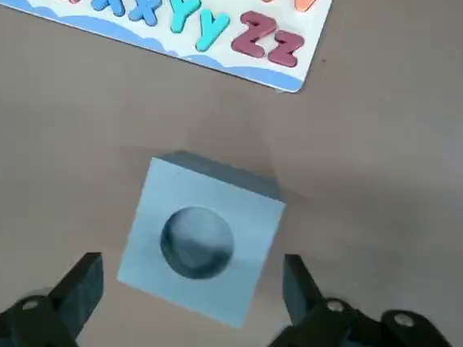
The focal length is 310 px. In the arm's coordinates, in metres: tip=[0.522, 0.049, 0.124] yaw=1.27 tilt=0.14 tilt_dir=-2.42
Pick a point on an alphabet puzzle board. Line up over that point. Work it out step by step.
Alphabet puzzle board: at (245, 19)
Spot straight below the gripper: (210, 227)
Offset right in the image ≈ 0.021 m
Offset up in the image ≈ 0.158 m
Image right, in the arm's axes = (cos(yaw), sin(yaw)) = (cos(1.27), sin(1.27)) = (0.296, 0.955)
Image up, in the arm's axes = (-sin(yaw), cos(yaw)) = (-0.955, 0.296)
Move = offset right × image right + offset up × image up = 0.021 × (0.296, 0.955) + 0.158 × (-0.955, 0.296) = (-0.145, 0.067) m
New position = tip + move = (0.522, 0.049) + (-0.145, 0.067) = (0.377, 0.116) m
Length of the move = √((-0.145)² + 0.067²) = 0.160 m
Lined up already (within 0.02 m)? 0.160 ≥ 0.02, so no
